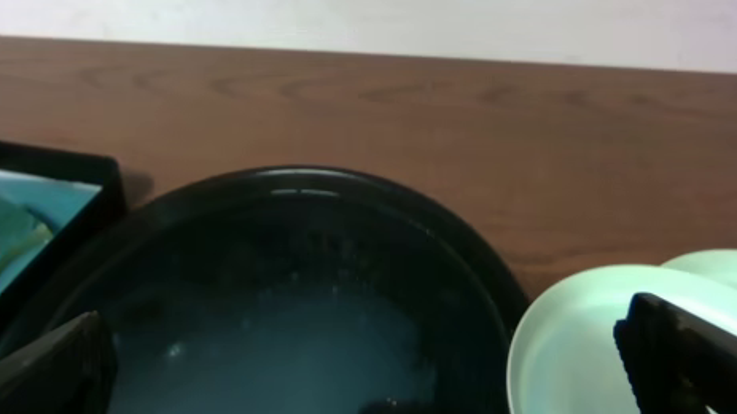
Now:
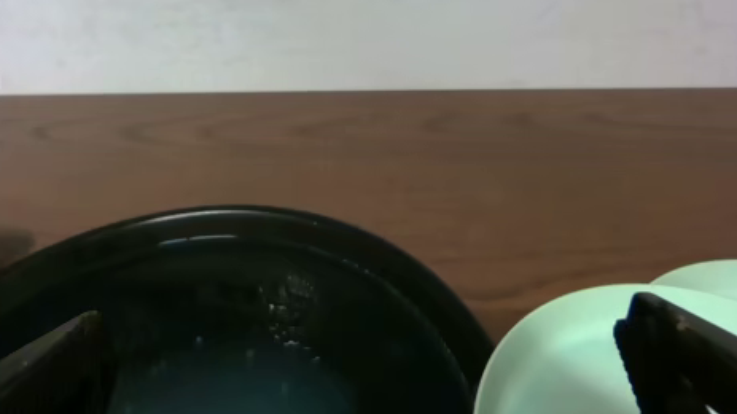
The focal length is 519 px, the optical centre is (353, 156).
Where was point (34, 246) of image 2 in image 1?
[155, 189]
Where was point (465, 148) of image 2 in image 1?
[519, 123]
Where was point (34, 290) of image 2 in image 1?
[162, 225]
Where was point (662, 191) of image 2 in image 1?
[695, 179]
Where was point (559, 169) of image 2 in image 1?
[603, 150]
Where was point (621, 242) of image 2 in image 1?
[648, 223]
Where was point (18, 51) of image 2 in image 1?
[118, 3]
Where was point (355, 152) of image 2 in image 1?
[420, 119]
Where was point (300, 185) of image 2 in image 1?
[371, 148]
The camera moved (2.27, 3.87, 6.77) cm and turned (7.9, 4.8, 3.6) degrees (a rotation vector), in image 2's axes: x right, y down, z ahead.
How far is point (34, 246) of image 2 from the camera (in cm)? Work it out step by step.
Match in image 1: (155, 189)
Lens distortion: small
With the camera's turn undone = (155, 189) rotated by (-7.9, -4.8, -3.6) degrees = (104, 279)
Parallax in x = 104 - 34 = 70 px
Pixels from centre = 104 - 353 = -249 px
Depth = (focal length * move right - pixels from centre * move ahead) / parallax = (519 * 2.27 - (-249) * 6.77) / 70 = (1178.13 - (-1685.73)) / 70 = 2863.86 / 70 = 40.9 cm
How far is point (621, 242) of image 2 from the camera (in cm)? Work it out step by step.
Match in image 1: (648, 223)
Lens distortion: small
With the camera's turn undone = (648, 223) rotated by (-7.9, -4.8, -3.6) degrees = (605, 276)
Parallax in y = 276 - 242 = 34 px
Pixels from centre = 276 - 156 = 120 px
Depth = (focal length * move down - pixels from centre * move ahead) / parallax = (519 * 3.87 - 120 * 6.77) / 34 = (2008.53 - 812.4) / 34 = 1196.13 / 34 = 35.2 cm
